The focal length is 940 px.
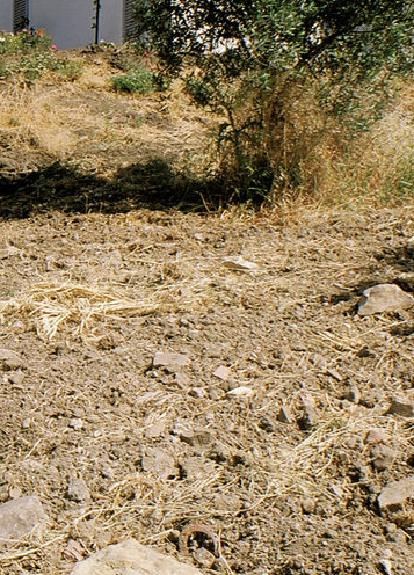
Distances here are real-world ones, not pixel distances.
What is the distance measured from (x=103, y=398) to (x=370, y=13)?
3.92m

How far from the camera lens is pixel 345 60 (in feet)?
21.8

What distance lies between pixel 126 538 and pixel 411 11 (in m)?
4.96

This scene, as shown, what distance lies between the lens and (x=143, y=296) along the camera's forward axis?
4922 millimetres

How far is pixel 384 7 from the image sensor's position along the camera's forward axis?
261 inches

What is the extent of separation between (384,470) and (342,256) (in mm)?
2191

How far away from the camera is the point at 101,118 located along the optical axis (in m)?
8.60

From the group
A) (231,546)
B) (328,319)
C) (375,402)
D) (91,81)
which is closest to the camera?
(231,546)

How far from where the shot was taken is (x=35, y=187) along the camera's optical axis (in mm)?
7074

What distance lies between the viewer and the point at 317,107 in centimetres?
659

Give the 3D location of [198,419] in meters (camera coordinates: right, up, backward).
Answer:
(-0.03, -0.51, -3.77)

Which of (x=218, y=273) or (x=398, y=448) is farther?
(x=218, y=273)

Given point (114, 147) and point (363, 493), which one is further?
point (114, 147)

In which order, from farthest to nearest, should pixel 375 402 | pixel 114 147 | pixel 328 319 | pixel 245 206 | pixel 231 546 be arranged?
pixel 114 147 → pixel 245 206 → pixel 328 319 → pixel 375 402 → pixel 231 546

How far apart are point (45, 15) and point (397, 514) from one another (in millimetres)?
14210

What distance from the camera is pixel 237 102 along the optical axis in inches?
262

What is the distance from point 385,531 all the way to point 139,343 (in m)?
1.67

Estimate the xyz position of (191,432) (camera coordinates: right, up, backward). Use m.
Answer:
(-0.06, -0.55, -3.65)

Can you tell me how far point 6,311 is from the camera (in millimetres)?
4794

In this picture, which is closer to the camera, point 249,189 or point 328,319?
point 328,319

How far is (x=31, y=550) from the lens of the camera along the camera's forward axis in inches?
122

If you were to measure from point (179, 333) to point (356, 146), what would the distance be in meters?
2.82

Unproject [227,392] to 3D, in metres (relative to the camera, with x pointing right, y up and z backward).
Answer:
(0.09, -0.43, -3.95)
